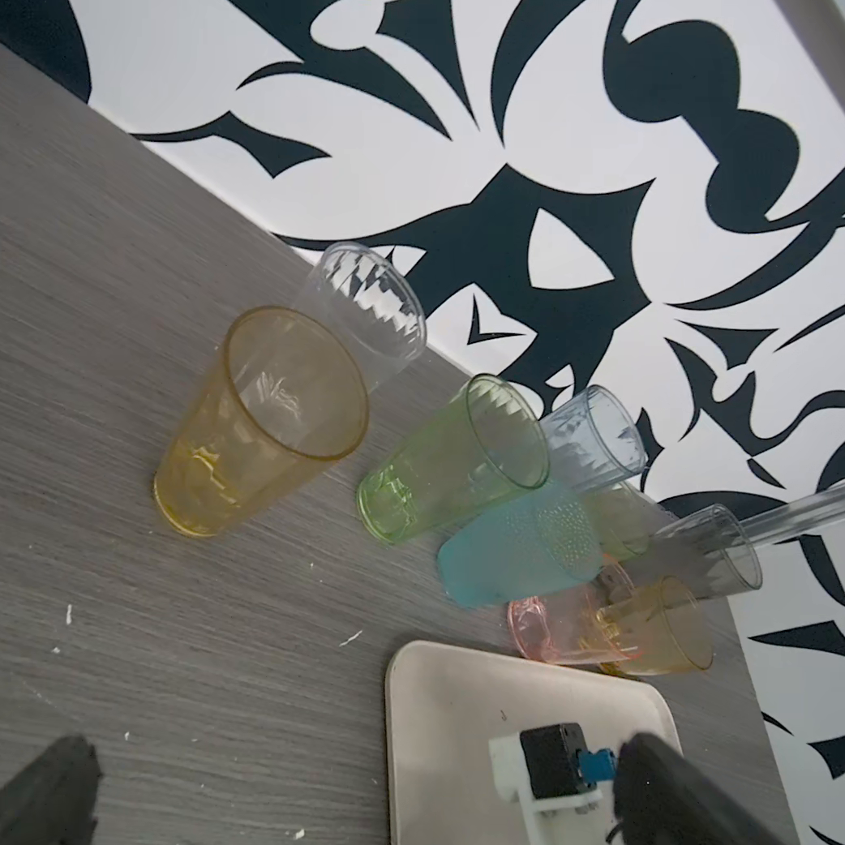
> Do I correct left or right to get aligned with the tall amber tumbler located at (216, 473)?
left
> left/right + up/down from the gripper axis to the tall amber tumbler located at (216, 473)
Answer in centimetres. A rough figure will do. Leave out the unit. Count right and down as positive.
-7, 5
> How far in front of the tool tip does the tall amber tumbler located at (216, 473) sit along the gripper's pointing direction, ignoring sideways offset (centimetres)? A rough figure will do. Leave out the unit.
19
